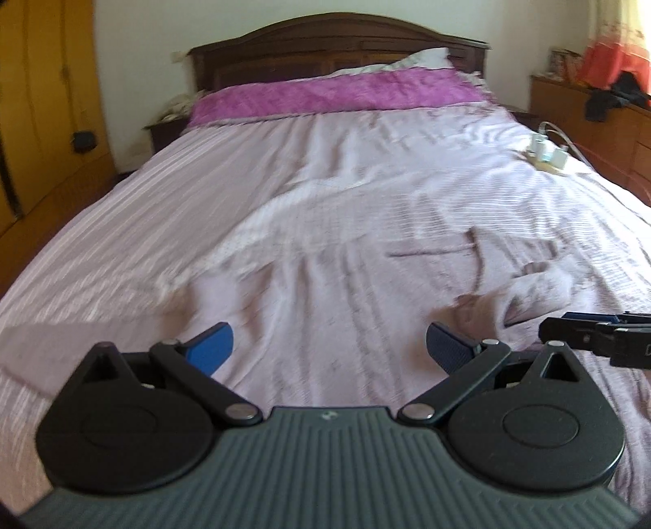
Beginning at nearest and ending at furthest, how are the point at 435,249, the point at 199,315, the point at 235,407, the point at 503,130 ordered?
1. the point at 235,407
2. the point at 199,315
3. the point at 435,249
4. the point at 503,130

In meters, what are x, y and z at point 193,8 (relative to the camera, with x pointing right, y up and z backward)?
(-0.999, 1.786, -1.515)

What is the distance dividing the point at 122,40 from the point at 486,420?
287.4 cm

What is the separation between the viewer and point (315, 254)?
0.37 metres

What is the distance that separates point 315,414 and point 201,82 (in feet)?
7.75

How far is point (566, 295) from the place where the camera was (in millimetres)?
257

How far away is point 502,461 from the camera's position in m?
0.04

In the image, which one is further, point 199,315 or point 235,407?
point 199,315

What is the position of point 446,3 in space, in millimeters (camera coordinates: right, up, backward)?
(865, 1826, -1547)

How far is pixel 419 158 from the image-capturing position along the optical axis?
721 millimetres

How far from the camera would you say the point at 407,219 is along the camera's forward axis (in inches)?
17.87

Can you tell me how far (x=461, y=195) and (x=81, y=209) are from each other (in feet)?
8.14

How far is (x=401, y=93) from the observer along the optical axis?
4.746 ft

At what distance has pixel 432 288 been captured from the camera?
31.9 centimetres

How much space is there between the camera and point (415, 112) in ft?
4.47

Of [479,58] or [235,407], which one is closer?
[235,407]

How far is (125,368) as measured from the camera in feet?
0.22

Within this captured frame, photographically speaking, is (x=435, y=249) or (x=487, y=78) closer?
(x=435, y=249)

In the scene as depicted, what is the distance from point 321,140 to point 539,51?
2367 mm

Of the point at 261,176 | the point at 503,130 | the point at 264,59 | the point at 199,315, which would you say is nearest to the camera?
the point at 199,315

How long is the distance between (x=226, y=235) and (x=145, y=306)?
0.507ft

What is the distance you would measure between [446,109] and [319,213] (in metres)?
1.33

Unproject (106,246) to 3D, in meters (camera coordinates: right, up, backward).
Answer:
(-0.398, 0.009, -0.435)
